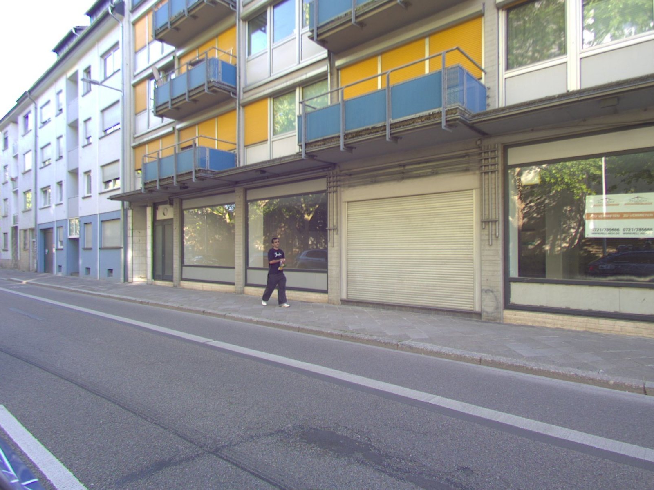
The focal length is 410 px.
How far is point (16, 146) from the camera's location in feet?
109

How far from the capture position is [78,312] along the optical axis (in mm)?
10575

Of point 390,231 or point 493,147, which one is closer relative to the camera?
point 493,147

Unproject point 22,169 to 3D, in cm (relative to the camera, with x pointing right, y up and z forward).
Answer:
(-2354, 572, 3114)

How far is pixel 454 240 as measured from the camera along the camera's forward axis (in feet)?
28.0

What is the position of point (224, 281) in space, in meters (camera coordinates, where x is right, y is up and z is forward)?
(-3.47, -1.21, 13.79)

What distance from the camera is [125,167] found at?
61.3 ft

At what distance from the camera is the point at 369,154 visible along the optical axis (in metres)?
9.55

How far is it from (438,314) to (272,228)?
38.9 ft

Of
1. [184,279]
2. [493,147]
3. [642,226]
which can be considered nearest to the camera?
[642,226]

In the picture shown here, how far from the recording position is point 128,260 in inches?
727

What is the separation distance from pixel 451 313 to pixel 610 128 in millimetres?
4242

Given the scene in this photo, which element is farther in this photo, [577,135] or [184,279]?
[184,279]

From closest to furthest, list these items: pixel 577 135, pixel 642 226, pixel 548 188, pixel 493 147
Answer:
1. pixel 642 226
2. pixel 577 135
3. pixel 493 147
4. pixel 548 188

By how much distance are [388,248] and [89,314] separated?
25.2 feet

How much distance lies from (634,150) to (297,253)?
50.7 ft

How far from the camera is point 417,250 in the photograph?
29.8ft

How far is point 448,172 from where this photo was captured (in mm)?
8586

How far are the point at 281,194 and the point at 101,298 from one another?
799 centimetres

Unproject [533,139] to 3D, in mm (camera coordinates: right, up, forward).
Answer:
(3750, 1861, 7465)

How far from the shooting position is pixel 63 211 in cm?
2452

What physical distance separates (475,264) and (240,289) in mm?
7571

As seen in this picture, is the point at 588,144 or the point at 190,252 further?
the point at 190,252
